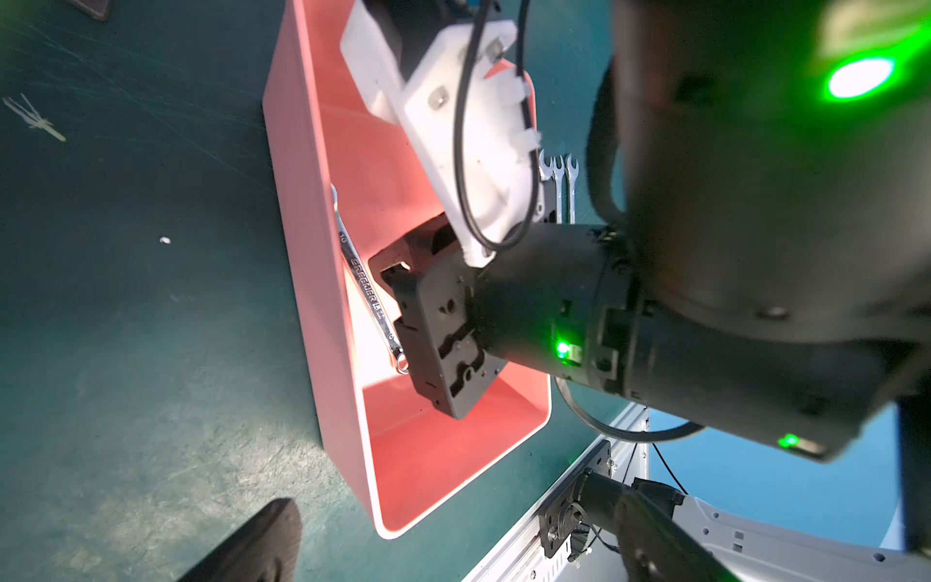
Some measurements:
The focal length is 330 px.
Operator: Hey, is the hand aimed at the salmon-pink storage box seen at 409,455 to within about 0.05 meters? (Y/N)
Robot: N
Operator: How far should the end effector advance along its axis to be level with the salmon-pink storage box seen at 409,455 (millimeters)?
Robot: The salmon-pink storage box seen at 409,455 is 90 millimeters ahead.
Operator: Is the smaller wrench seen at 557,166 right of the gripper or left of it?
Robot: The smaller wrench seen at 557,166? right.
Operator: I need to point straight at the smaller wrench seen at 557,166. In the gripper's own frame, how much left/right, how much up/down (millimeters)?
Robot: In gripper coordinates, pointing the fingers straight at the smaller wrench seen at 557,166 calls for a shift of 114 millimeters right and 48 millimeters up.
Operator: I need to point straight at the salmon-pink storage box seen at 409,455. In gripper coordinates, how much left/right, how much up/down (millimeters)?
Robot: The alignment correction needed for the salmon-pink storage box seen at 409,455 in gripper coordinates is 35 millimeters left and 98 millimeters down.
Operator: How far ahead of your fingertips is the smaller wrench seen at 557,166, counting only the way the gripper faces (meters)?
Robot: About 0.348 meters.
